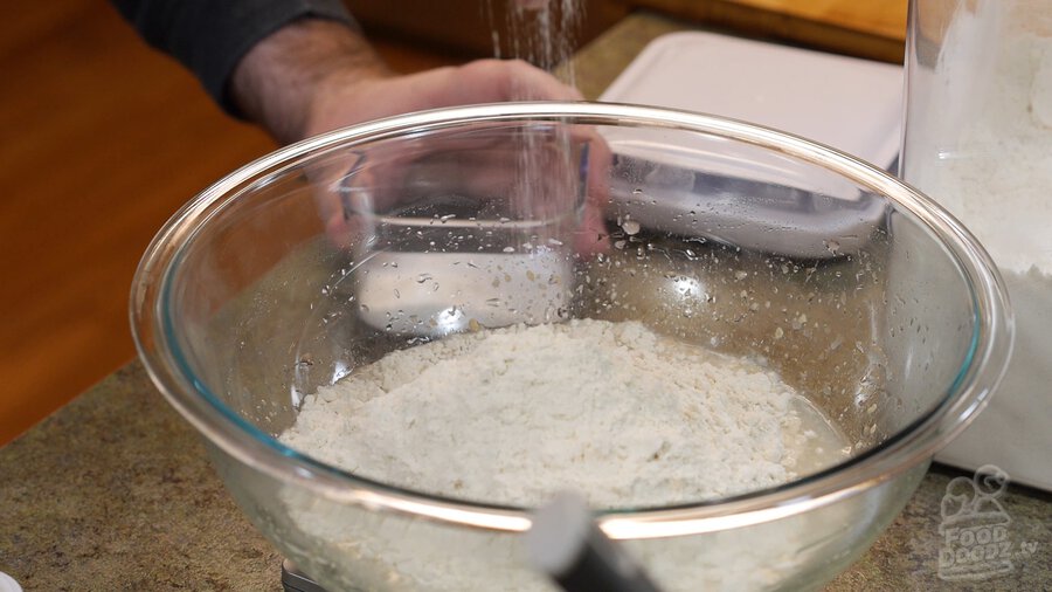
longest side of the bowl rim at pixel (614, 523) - 266 millimeters
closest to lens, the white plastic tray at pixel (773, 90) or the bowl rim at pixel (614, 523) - the bowl rim
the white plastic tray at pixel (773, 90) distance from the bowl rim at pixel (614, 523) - 398 millimeters
